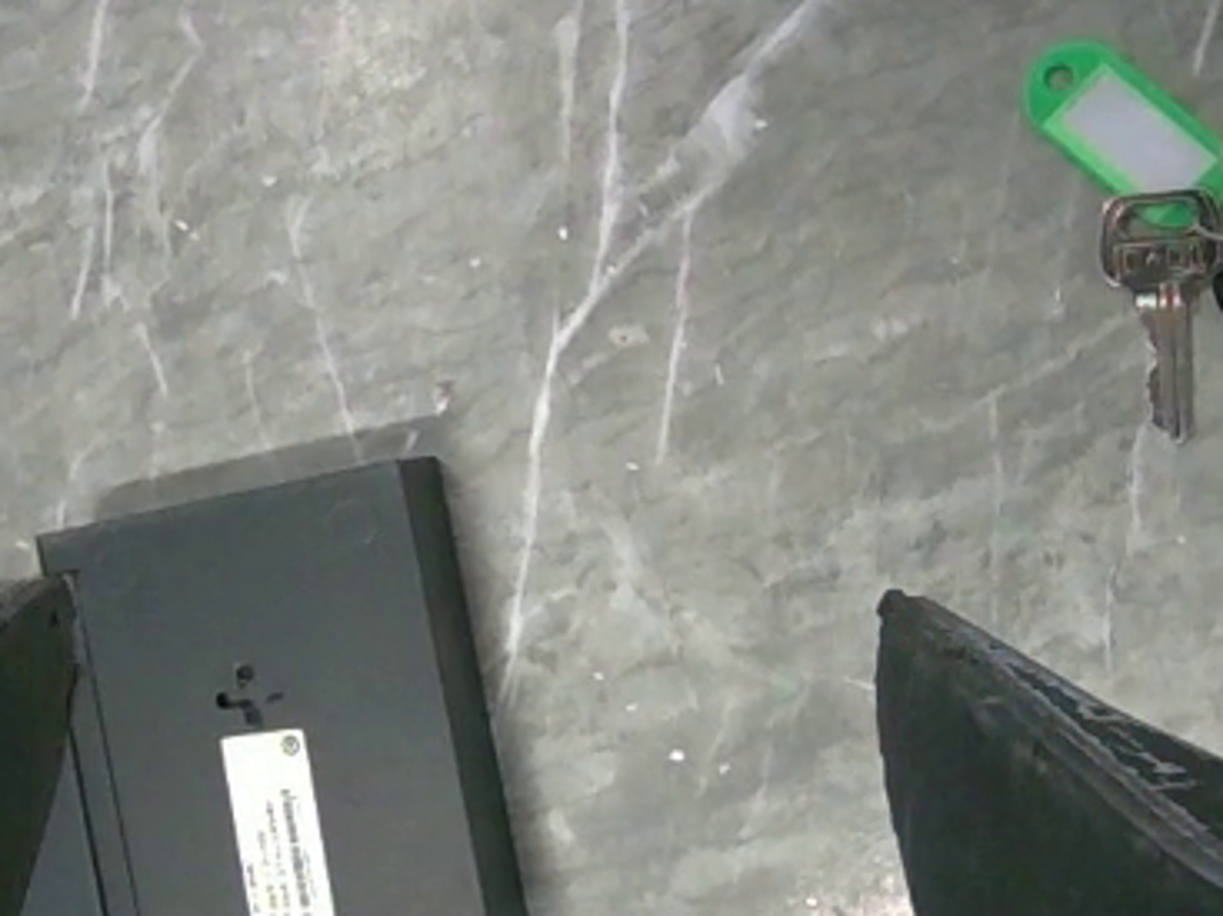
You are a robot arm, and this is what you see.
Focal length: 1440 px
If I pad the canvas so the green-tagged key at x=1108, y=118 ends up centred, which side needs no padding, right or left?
Left.
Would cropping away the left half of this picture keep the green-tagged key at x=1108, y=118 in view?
Yes.
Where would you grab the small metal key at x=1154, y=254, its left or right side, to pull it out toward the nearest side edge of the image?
Right.
